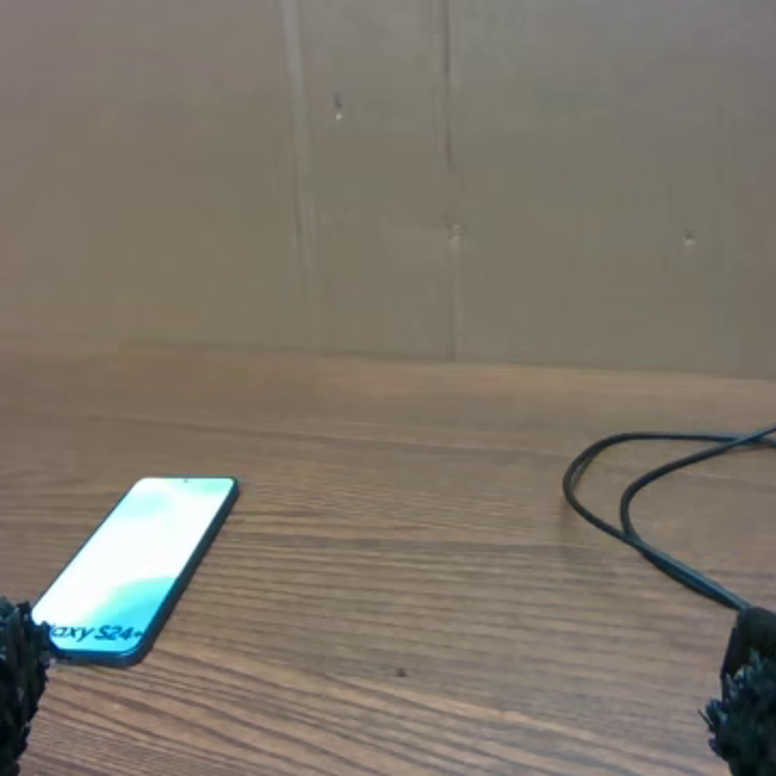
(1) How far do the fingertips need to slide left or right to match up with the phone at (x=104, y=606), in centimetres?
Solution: left: 15.3
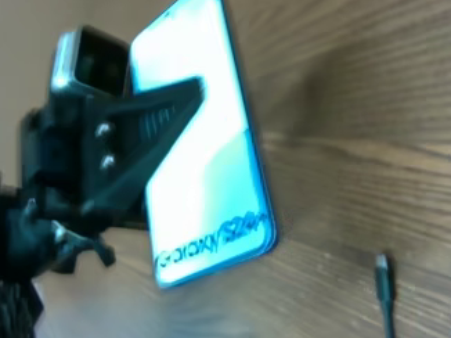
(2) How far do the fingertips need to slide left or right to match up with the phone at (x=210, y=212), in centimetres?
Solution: left: 1.7
